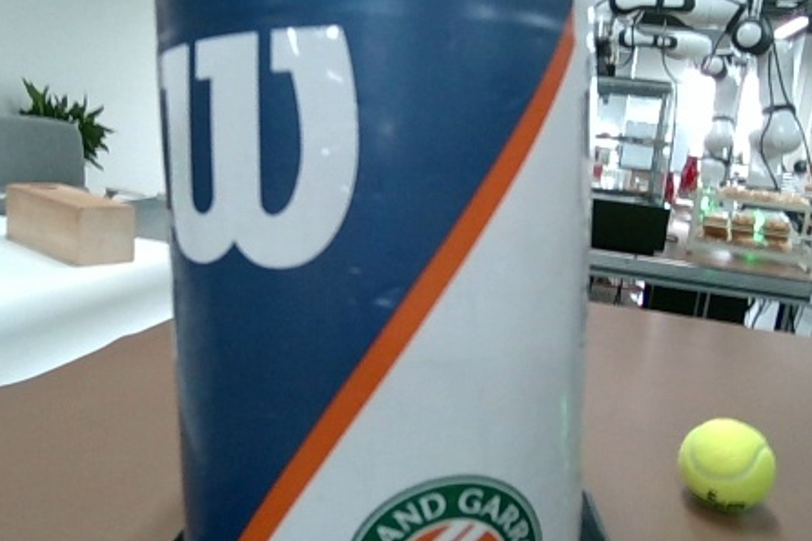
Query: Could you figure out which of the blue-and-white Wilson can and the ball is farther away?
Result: The ball
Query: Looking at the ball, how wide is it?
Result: 0.067m
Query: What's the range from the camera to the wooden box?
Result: 1.063m
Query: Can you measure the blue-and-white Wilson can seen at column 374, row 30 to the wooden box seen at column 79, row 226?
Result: 1.124m
